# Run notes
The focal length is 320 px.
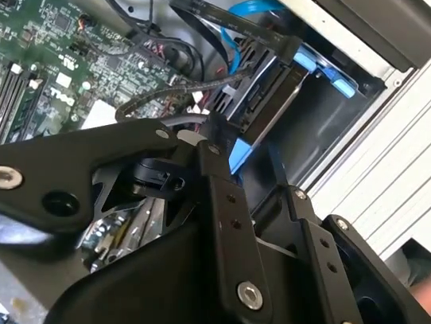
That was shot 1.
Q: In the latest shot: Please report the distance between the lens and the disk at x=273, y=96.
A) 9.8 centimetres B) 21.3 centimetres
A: B)
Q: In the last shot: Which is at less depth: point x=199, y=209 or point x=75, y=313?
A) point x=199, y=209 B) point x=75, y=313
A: B)
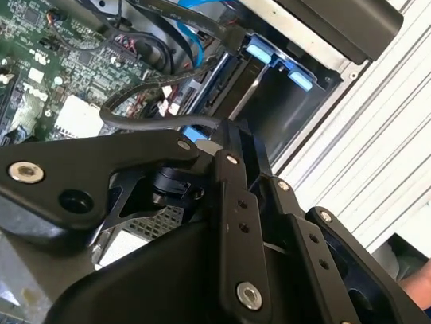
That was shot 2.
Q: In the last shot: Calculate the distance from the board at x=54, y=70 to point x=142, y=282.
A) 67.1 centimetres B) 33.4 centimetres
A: B)
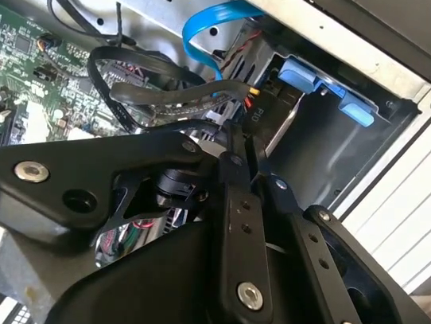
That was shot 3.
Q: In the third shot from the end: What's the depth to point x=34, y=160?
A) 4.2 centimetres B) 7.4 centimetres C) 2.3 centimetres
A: B)
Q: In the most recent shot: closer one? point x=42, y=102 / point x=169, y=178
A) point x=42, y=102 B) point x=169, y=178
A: B)
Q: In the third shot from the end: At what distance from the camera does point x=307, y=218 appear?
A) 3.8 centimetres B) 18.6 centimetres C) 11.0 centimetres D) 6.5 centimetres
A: C)
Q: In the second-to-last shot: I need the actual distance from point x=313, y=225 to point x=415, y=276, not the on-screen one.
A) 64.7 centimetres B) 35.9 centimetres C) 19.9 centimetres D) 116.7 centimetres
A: A)
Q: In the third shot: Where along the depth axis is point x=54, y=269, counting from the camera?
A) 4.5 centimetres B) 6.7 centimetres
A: B)
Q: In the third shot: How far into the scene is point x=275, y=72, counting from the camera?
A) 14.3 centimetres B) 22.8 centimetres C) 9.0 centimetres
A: A)
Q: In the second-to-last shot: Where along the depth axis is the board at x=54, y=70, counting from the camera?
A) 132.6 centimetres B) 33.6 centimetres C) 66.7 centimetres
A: B)
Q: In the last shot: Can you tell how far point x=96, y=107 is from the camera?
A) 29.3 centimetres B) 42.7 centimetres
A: A)
